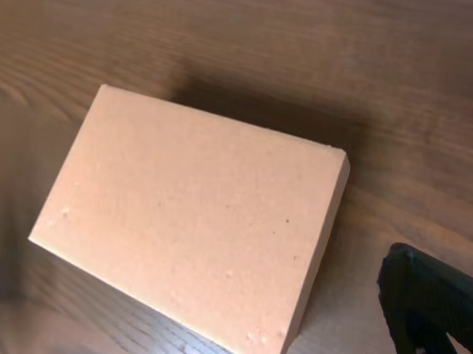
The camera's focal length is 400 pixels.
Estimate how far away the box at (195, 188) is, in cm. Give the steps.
Real span ≈ 13.3 cm
Endpoints: (155, 309), (219, 117)
Apparent span = sqrt((219 - 155)^2 + (309 - 117)^2) = 202 px
Distance = focal length * real span / apparent span = 400 * 13.3 / 202 = 26.3 cm
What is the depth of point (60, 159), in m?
0.450
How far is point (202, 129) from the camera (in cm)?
28.1
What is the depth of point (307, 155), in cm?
24.9
